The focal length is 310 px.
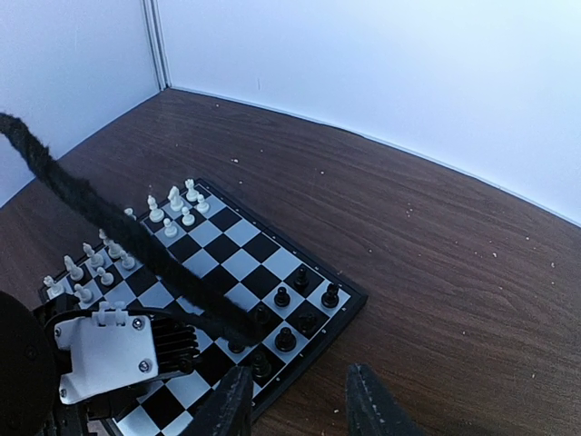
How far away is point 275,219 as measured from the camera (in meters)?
0.40

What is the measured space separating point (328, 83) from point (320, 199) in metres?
0.25

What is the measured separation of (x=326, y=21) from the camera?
459 mm

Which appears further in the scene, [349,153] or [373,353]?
[349,153]

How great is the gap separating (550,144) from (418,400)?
17.71 inches

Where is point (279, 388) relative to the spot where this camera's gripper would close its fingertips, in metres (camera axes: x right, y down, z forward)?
(-0.016, 0.095, 0.147)

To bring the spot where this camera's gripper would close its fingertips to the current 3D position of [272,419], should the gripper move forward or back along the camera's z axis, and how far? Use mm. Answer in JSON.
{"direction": "forward", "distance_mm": 140}

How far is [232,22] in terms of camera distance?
0.54 metres

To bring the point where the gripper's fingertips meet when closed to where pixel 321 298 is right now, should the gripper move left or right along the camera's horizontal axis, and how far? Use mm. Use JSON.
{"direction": "right", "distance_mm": 25}

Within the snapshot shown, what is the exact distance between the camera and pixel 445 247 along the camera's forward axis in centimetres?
36.8

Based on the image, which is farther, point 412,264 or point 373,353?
point 412,264

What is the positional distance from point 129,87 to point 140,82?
3.8cm

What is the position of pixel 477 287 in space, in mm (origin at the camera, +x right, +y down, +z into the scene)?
(224, 88, 326)

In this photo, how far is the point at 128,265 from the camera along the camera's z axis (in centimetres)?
31.4

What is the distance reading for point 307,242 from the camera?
0.37 meters

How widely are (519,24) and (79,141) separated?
89.1 cm

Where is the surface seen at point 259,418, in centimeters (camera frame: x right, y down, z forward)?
(-3.2, 17.9, 23.2)

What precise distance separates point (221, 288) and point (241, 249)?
5.4 cm

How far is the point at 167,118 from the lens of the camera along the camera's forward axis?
1.928ft

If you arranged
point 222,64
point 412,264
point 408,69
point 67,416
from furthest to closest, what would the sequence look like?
point 222,64
point 408,69
point 412,264
point 67,416

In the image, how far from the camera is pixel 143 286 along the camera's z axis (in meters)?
0.30

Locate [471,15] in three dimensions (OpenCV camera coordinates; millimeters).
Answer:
(262, -297, 338)

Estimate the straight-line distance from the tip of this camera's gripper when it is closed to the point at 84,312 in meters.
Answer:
0.14

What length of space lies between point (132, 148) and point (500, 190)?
2.206 feet

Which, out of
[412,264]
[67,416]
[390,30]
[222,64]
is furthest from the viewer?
[222,64]

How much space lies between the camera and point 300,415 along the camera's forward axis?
0.772ft

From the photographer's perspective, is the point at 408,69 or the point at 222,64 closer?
the point at 408,69
